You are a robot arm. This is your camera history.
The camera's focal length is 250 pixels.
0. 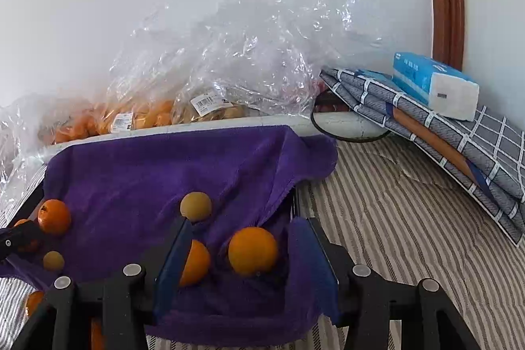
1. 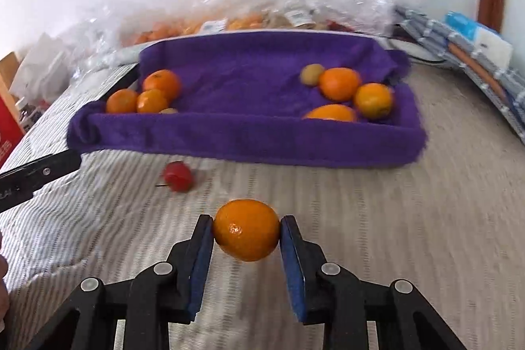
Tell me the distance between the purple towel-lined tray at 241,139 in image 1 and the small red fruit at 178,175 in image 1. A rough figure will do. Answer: Looks like 6 centimetres.
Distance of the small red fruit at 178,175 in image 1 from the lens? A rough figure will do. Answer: I'd estimate 18 centimetres.
